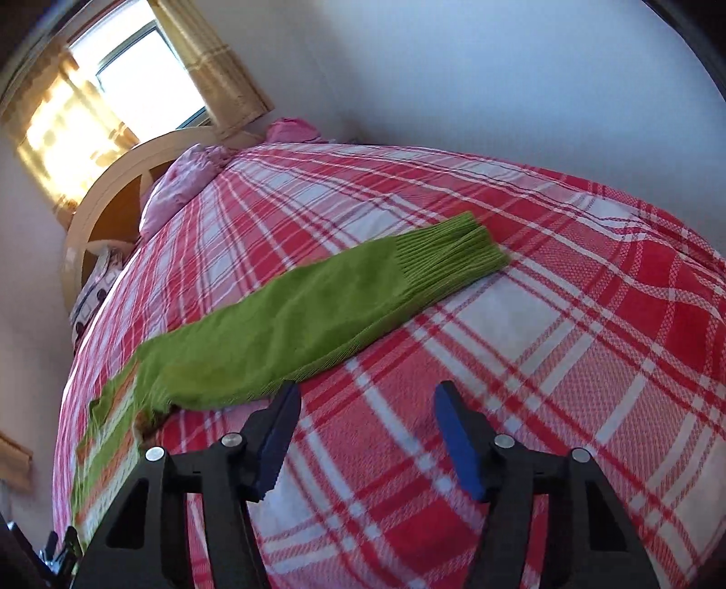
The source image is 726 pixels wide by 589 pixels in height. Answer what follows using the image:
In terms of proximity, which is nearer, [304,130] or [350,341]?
[350,341]

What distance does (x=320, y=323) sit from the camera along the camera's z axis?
19.0 cm

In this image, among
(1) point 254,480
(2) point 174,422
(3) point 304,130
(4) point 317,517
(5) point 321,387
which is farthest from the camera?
(3) point 304,130

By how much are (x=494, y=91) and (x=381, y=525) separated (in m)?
1.25

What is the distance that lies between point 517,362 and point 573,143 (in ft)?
3.46

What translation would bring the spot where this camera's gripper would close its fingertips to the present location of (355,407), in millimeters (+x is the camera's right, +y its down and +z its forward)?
(-7, 16, 17)

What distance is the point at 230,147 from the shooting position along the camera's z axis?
50.94 inches

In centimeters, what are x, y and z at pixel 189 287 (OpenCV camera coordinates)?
(-27.5, -3.8, 37.1)

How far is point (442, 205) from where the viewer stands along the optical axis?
24.1 cm

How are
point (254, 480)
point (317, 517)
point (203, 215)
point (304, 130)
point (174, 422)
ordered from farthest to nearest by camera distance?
1. point (304, 130)
2. point (203, 215)
3. point (174, 422)
4. point (317, 517)
5. point (254, 480)

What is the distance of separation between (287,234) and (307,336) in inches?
7.15

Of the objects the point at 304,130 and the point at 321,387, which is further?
the point at 304,130

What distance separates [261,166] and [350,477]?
0.81m

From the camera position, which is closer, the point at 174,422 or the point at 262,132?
the point at 174,422

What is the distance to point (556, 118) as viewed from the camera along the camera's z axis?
62.4 centimetres

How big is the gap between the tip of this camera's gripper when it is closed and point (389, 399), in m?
0.02

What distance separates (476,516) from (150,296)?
2.108 feet

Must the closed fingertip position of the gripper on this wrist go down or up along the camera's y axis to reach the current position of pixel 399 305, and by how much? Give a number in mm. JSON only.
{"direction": "up", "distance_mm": 40}

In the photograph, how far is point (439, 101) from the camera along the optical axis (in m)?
1.01

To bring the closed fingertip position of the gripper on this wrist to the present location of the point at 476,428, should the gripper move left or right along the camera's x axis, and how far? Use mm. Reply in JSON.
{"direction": "right", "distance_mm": 35}

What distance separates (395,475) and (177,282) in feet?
1.57

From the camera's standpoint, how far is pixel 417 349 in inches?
6.03

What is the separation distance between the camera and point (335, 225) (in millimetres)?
286

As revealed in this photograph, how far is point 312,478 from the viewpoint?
0.421 ft

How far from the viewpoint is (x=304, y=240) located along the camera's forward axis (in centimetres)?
29.4

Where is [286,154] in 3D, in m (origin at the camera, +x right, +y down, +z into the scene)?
(-0.232, -0.456, 0.691)

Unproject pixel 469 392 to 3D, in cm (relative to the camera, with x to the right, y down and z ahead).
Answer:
(5.1, 4.0, 12.7)
